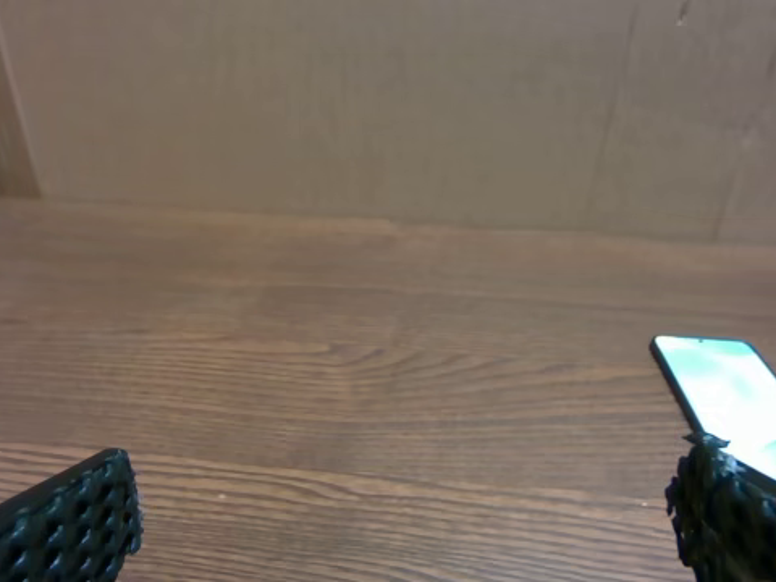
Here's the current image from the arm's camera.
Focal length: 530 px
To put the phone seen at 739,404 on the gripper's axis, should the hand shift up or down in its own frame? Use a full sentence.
In the end effector's frame, the vertical direction toward the phone seen at 739,404 is down.
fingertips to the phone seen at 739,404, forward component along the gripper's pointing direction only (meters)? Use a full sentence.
The fingertips would come level with the phone seen at 739,404 after a forward move of 0.209 meters.
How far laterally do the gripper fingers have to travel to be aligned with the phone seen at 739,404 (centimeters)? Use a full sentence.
Relative to the jaws, the side-to-side position of the phone seen at 739,404 is 23.3 centimeters right.
